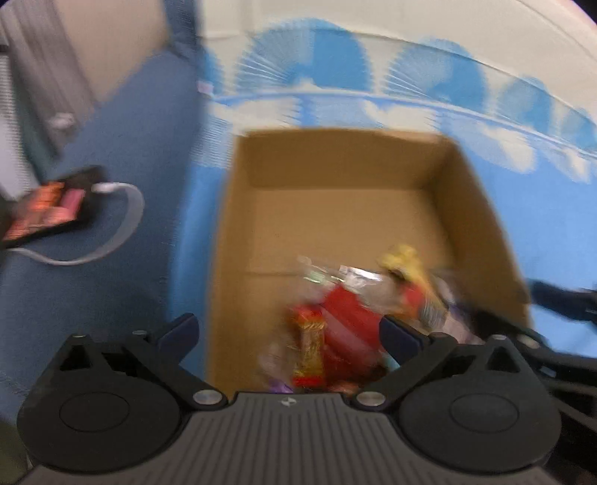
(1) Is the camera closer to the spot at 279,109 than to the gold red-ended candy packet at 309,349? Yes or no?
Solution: no
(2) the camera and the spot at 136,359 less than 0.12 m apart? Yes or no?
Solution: yes
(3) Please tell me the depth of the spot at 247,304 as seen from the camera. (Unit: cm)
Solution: About 30.5 cm.
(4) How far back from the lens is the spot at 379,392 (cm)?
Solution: Around 6.1 cm.
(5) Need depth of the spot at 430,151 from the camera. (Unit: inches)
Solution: Its depth is about 12.5 in.
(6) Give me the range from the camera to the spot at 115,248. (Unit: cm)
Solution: It's 23.7 cm away.
